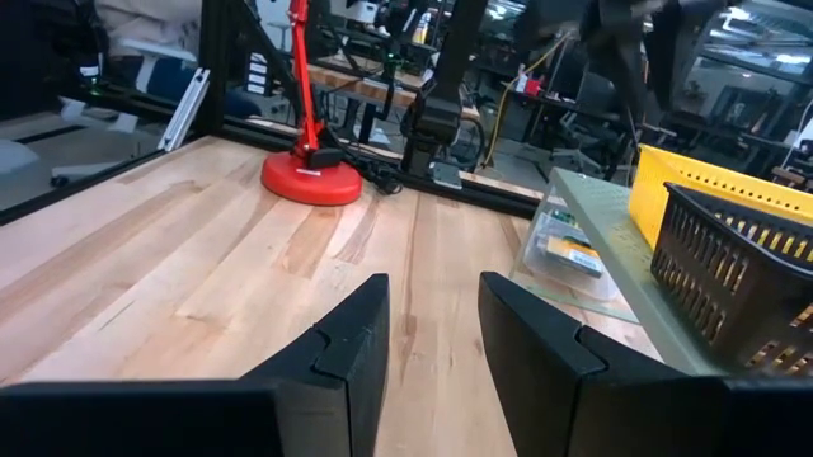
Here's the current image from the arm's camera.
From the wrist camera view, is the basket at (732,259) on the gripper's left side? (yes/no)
No.

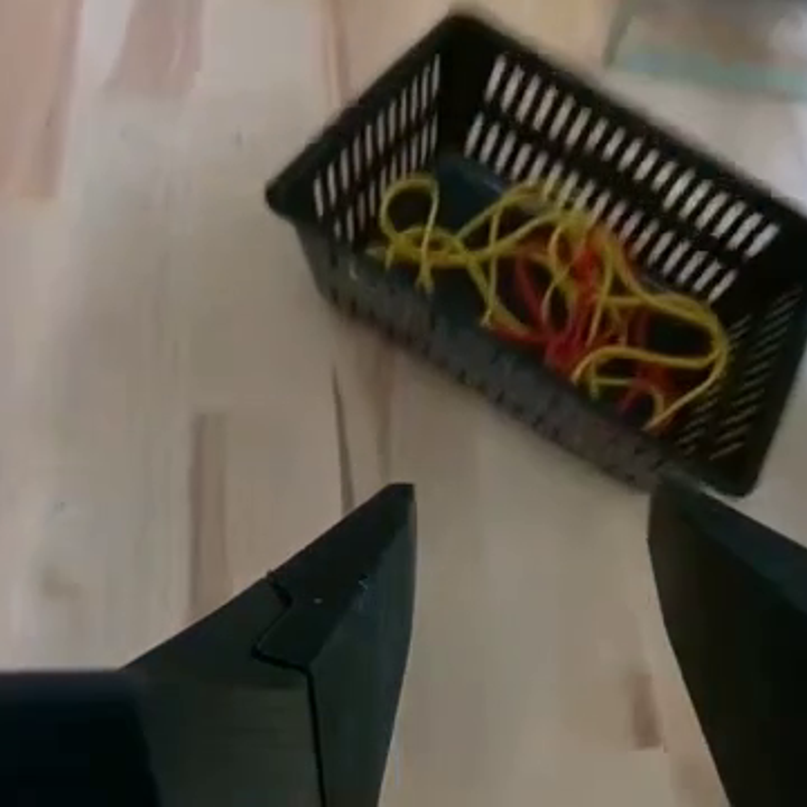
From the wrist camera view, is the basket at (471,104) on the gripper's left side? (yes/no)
Yes.

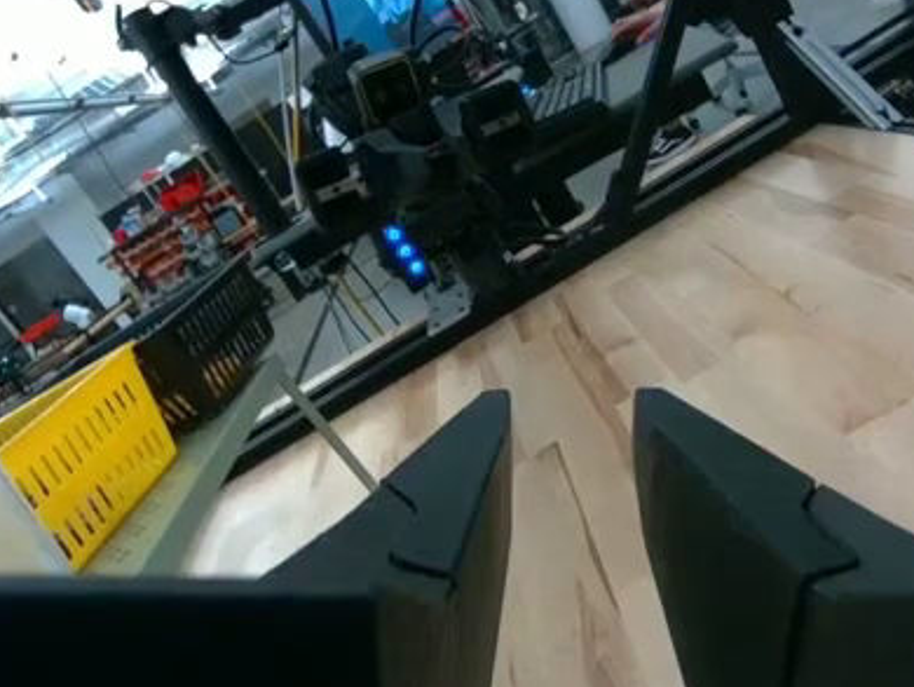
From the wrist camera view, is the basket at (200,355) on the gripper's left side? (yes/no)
Yes.

